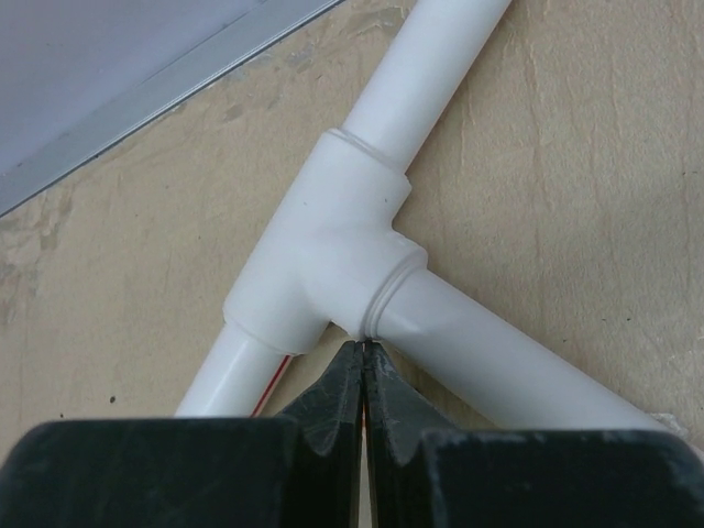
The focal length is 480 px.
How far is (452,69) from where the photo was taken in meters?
0.145

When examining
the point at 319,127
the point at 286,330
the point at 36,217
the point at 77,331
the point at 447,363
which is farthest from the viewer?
the point at 36,217

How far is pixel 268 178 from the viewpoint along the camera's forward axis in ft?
0.621

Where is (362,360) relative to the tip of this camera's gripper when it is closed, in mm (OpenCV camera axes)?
(-1, -3, -25)

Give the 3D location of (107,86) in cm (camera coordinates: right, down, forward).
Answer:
(-11.2, -8.1, 22.3)

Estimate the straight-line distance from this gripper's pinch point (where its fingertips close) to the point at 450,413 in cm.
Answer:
3.3

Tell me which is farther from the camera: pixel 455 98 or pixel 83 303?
pixel 83 303

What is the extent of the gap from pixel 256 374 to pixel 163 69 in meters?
0.149

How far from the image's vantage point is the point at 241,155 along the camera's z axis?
0.196 metres

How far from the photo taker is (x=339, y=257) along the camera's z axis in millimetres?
139

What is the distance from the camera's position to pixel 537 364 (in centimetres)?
12.1

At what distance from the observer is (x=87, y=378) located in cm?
21.5

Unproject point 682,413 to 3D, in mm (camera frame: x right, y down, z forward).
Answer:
(91, 41, 127)

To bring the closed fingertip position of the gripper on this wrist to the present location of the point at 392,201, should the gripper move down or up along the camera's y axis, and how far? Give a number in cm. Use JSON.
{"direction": "up", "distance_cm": 4.7}

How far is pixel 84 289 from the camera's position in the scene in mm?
223

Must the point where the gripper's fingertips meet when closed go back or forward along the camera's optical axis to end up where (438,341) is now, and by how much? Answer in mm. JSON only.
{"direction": "back", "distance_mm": 20}

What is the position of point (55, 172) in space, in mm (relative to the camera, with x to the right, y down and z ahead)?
(-148, -46, 243)

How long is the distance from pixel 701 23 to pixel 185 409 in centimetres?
19.8

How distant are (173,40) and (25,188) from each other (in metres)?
0.117

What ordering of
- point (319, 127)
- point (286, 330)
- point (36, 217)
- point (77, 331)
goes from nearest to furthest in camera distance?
point (286, 330), point (319, 127), point (77, 331), point (36, 217)

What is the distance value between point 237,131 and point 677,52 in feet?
0.515

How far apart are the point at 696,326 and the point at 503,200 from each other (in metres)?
0.065

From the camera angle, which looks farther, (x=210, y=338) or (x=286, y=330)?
(x=210, y=338)

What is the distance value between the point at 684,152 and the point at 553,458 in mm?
140

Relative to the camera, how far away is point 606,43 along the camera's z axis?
14.6 centimetres

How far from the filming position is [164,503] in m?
0.030

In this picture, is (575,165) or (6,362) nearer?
(575,165)
